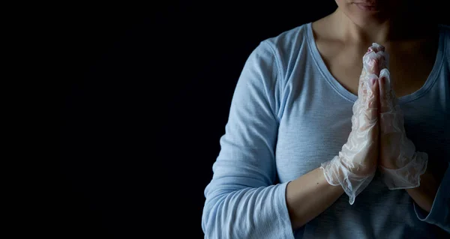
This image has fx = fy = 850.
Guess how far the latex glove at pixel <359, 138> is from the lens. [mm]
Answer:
That's 1194 mm.
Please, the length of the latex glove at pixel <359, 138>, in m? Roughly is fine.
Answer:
0.22 m end to end.
